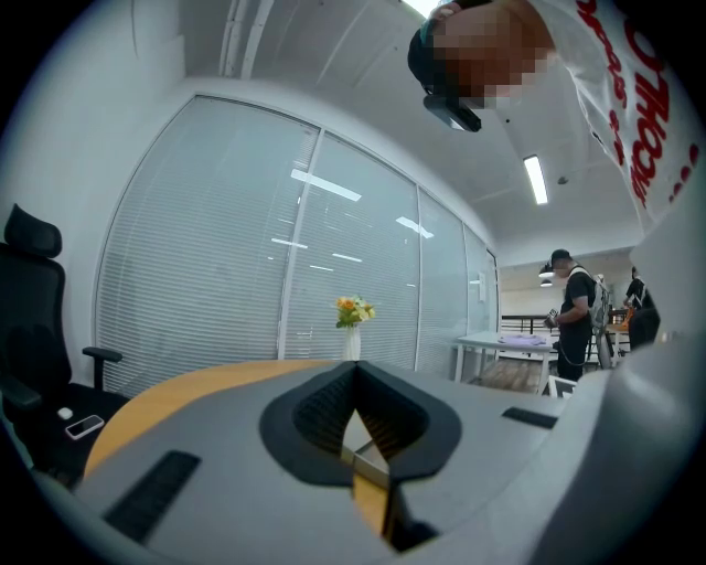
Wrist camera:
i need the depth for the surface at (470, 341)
roughly 149 cm
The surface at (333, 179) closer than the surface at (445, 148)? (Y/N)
Y
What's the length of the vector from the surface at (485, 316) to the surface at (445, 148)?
roughly 275 cm
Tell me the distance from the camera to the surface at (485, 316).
roughly 228 cm
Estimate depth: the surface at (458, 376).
roughly 153 cm
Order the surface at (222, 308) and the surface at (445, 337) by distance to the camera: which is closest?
the surface at (222, 308)
